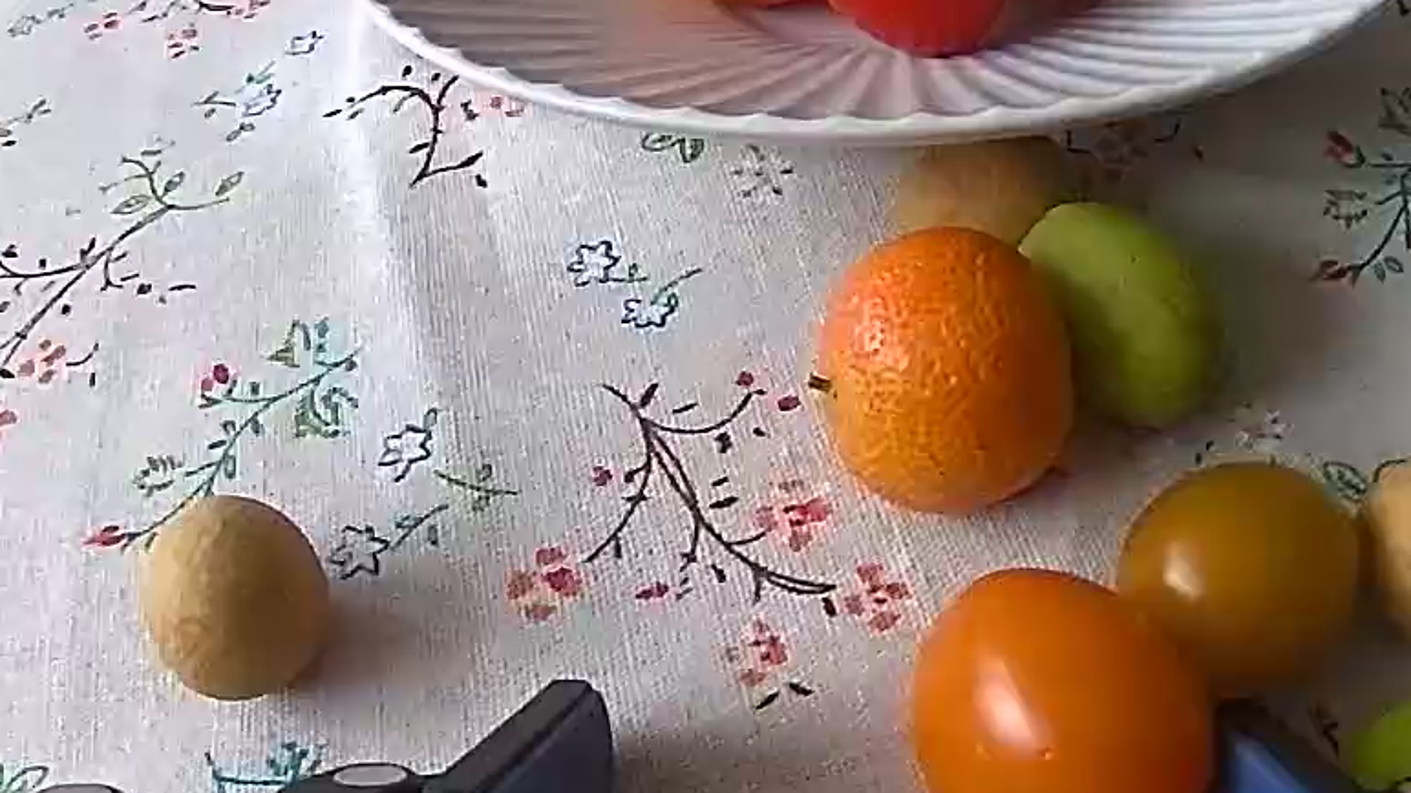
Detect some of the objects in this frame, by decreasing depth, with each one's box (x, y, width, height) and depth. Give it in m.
1. small tan ball: [890, 137, 187, 108], 0.198 m
2. green fruit: [1022, 203, 197, 226], 0.178 m
3. orange tomato: [815, 227, 260, 286], 0.165 m
4. small tan ball: [135, 495, 196, 205], 0.154 m
5. orange tomato: [1117, 462, 245, 236], 0.152 m

